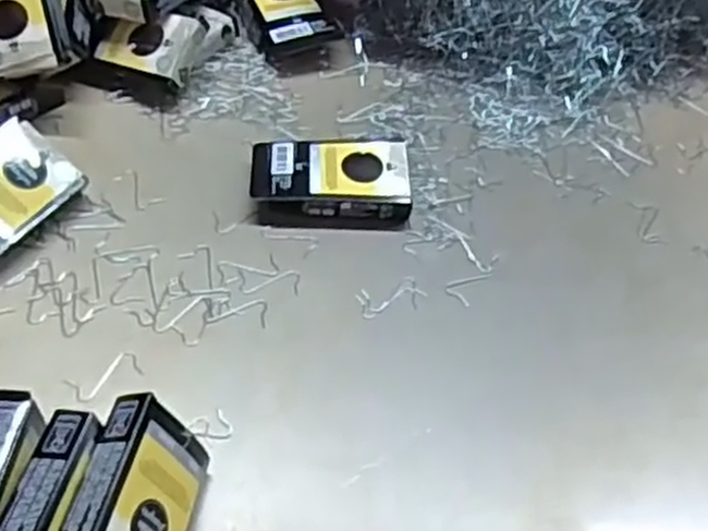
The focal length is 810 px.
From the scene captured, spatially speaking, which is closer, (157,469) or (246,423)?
(157,469)

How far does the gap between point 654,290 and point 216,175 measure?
0.936 ft

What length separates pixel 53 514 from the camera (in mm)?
316

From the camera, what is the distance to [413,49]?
0.621 metres

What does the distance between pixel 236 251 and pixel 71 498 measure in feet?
0.616

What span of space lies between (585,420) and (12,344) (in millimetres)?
302

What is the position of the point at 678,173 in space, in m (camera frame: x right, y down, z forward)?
(0.232, -0.066, 0.567)

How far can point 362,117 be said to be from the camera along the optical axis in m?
0.570

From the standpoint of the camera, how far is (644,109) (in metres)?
0.612

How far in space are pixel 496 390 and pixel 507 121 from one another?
0.233 m

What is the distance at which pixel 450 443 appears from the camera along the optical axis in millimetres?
408

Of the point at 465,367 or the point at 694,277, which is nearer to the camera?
the point at 465,367

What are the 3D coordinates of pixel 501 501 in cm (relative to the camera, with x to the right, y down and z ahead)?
(7.1, 11.3, 38.9)

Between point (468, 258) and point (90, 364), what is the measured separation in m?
0.224

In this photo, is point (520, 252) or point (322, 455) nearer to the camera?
point (322, 455)

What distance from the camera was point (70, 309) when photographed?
44.1 centimetres

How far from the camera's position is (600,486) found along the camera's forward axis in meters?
0.398

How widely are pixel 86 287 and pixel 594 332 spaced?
0.948ft

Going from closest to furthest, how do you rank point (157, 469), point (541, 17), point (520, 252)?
point (157, 469), point (520, 252), point (541, 17)

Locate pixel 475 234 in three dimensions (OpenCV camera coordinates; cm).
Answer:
(7.7, -1.9, 50.6)

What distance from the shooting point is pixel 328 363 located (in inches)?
17.14

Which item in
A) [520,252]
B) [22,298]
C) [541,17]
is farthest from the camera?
[541,17]

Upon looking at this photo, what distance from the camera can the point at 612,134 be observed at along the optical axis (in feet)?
1.923
